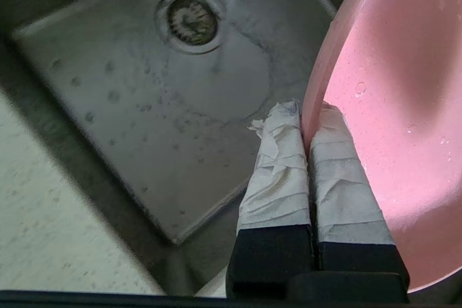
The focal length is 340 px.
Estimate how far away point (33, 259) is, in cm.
25.2
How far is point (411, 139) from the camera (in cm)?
18.3
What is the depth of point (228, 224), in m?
0.488
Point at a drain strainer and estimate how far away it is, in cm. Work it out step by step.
Position in the image: (190, 10)
Endpoints: (155, 15), (219, 25)
Size in pixels = sqrt((219 - 155)**2 + (25 - 15)**2) = 65 px
True size ~ 10.6 cm
Depth = focal length * true size / size in pixels = 340 * 10.6 / 65 = 55.4 cm
